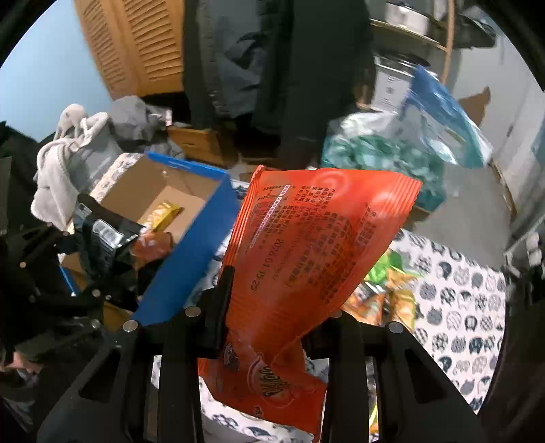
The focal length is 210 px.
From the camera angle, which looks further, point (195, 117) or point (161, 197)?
point (195, 117)

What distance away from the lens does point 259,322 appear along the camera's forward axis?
7.7 cm

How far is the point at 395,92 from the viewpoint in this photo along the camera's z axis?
464 mm

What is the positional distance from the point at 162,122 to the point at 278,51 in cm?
69.3

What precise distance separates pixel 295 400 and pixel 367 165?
0.409m

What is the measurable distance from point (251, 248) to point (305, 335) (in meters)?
0.045

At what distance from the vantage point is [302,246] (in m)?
0.080

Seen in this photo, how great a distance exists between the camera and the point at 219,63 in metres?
0.443

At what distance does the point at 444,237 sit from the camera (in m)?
0.685

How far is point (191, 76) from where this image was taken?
521 mm

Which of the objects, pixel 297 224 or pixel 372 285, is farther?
pixel 372 285

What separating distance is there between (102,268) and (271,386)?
6.31 inches

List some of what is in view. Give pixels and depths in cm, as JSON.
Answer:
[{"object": "orange snack bag", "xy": [313, 252], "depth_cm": 7.6}, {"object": "gold packet", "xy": [163, 213], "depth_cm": 38.8}, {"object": "box", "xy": [190, 259], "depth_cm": 28.9}, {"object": "black bag", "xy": [102, 235], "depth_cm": 12.8}]

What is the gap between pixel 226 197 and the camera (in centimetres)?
32.6

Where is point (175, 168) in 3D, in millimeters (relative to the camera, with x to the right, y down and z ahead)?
(-171, -100, 372)

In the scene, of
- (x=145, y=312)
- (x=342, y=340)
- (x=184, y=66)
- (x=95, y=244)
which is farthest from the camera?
(x=184, y=66)

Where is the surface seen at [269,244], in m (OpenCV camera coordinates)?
(0.002, 0.010, 0.089)

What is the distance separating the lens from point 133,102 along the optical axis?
0.686 meters
